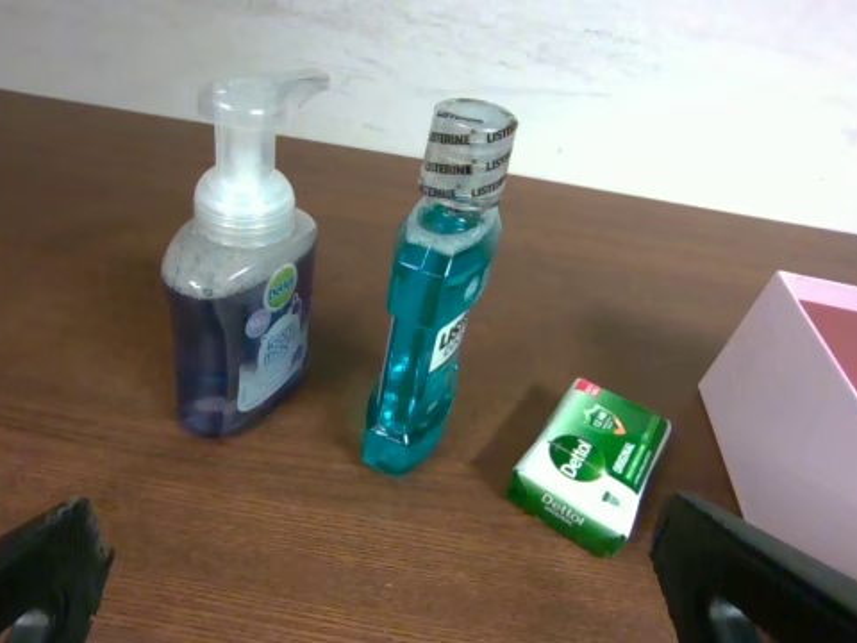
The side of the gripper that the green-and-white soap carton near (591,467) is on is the right.
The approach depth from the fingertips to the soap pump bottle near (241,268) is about 15.2 centimetres.
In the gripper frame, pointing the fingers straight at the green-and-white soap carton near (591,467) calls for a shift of 9.8 centimetres right and 11.2 centimetres down.
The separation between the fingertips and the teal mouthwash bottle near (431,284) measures 13.1 centimetres.
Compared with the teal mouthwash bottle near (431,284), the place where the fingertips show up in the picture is lower.
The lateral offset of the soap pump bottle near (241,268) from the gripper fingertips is 5.9 centimetres left.
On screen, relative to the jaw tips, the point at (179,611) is lower.
